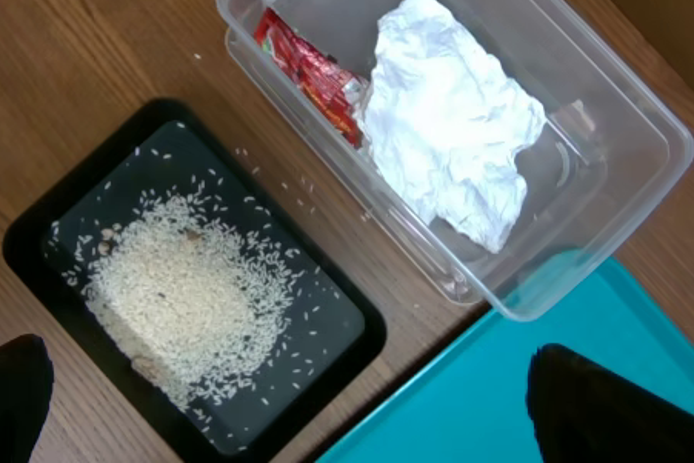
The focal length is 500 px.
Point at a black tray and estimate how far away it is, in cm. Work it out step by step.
Pixel: (337, 340)
Edges: (77, 167), (310, 417)
Apparent size = √((310 − 77)² + (417 − 167)²) = 342 px
Actual size ≈ 28.7 cm
Distance = focal length × actual size ÷ apparent size = 500 × 28.7 ÷ 342 = 42.0 cm
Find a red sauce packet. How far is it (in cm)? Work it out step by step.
Pixel: (319, 77)
Edges: (300, 90), (331, 60)
Apparent size = √((331 − 300)² + (90 − 60)²) = 43 px
Actual size ≈ 3.7 cm
Distance = focal length × actual size ÷ apparent size = 500 × 3.7 ÷ 43 = 43.0 cm
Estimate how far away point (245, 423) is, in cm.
41.6
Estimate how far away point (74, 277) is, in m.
0.422
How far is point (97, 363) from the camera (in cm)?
41.3
